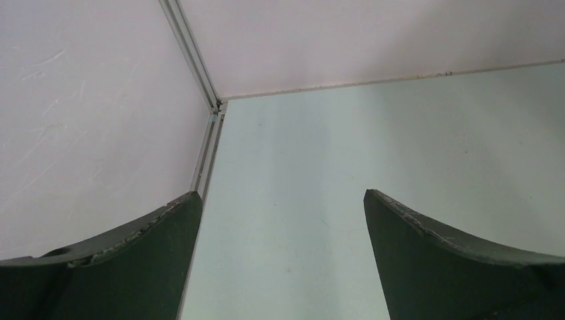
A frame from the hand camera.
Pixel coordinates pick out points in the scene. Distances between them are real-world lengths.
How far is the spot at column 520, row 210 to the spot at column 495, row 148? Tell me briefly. 13.7 cm or so.
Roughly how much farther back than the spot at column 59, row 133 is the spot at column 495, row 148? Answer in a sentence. I'd say 21.6 cm.
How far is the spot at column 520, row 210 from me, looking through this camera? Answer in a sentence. It's about 47.4 cm away.
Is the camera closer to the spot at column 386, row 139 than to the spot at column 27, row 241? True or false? false
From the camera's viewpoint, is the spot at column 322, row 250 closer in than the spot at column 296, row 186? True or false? true
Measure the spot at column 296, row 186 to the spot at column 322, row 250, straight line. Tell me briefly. Around 14.0 cm.
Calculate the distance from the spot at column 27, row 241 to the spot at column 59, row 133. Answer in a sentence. I get 12.5 cm.
